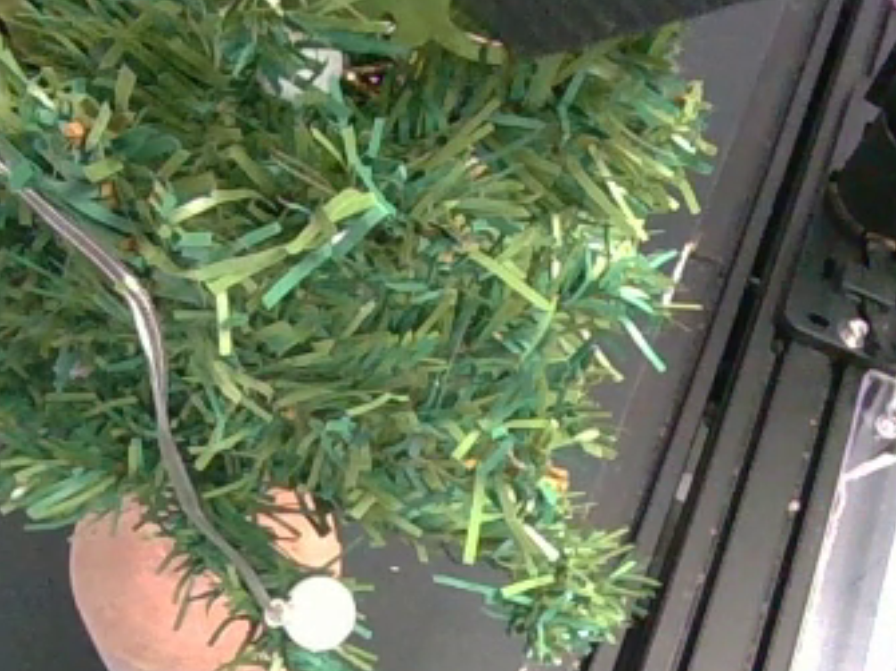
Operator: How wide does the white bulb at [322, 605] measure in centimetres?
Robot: About 1.5 cm.
